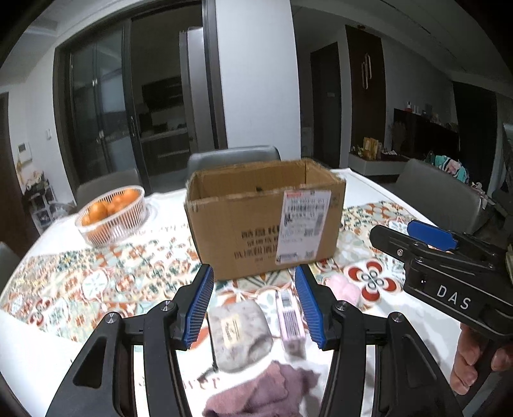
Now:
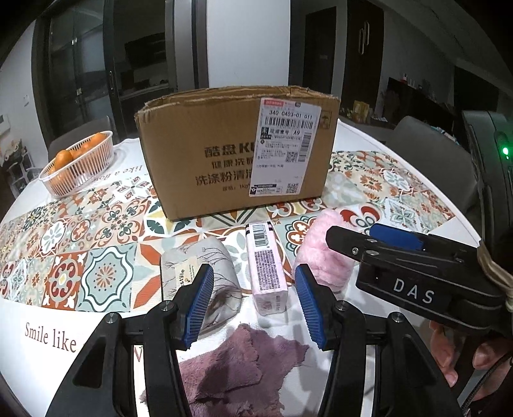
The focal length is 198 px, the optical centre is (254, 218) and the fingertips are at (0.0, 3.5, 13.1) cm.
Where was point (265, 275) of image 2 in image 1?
[290, 327]
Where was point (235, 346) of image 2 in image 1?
[268, 375]
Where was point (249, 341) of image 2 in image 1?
[278, 371]
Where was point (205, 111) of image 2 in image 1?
[241, 205]
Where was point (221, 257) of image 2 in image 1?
[258, 314]
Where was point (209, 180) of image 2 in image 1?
[245, 254]
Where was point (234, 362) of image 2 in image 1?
[267, 385]
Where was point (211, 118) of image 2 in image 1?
[246, 211]
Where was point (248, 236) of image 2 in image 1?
[278, 300]
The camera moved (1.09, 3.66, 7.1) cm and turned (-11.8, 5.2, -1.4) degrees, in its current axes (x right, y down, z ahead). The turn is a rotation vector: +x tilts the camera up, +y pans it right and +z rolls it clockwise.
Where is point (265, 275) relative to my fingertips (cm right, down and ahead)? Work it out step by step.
In image 1: (290, 327)
Lens distortion: too large to triangulate
Depth by eye ≈ 14.3 cm
Right of the camera = (x - centre x) · depth / focal length = (265 - 254) · 14.3 / 198 = 0.8 cm
Down from the camera = (y - centre y) · depth / focal length = (275 - 218) · 14.3 / 198 = 4.1 cm
From the fingertips = (right, down, depth) - fingertips = (0.8, 4.1, 14.3) - (0.0, 3.5, 13.1) = (0.8, 0.6, 1.2) cm
Is that point where the fingertips would close? maybe
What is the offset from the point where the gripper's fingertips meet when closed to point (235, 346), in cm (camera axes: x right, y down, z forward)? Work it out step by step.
In image 1: (268, 375)
Lens distortion: too large to triangulate
Depth by eye ≈ 13.1 cm
Right of the camera ≈ -1.4 cm
Down from the camera ≈ 10.1 cm
From the fingertips = (right, down, depth) - fingertips = (-1.4, 10.1, 13.1) - (0.0, 3.5, 13.1) = (-1.4, 6.6, 0.0) cm
Is that point where the fingertips would close? no
